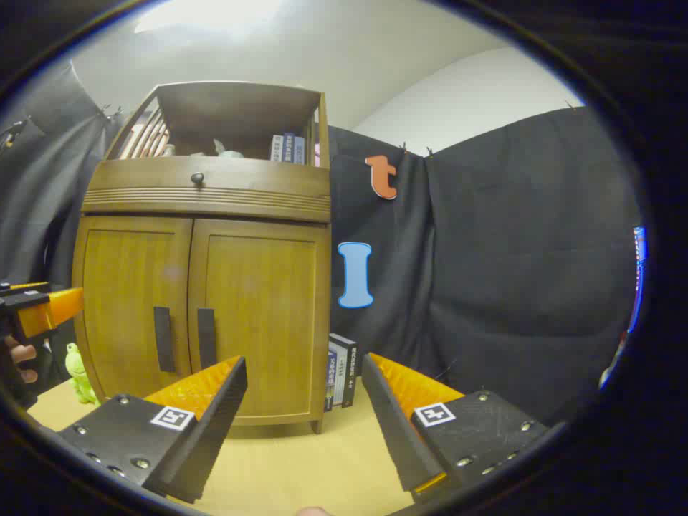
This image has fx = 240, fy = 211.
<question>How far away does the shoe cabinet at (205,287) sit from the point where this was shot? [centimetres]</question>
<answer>34.7</answer>
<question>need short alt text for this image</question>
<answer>Gripper facing a small wooden cabinet</answer>
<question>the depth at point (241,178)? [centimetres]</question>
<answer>39.5</answer>
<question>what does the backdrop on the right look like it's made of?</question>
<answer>It looks like black fabric, hung up with visible folds.</answer>
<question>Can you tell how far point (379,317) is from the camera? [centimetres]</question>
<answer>98.2</answer>
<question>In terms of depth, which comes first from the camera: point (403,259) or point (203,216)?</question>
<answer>point (203,216)</answer>
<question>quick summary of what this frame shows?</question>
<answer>A fisheye view past black and orange gripper fingers shows a two-door wooden cabinet on a pale surface, with black cloth hung behind it, two letter-like cutouts on the cloth and a small green figure at the left.</answer>
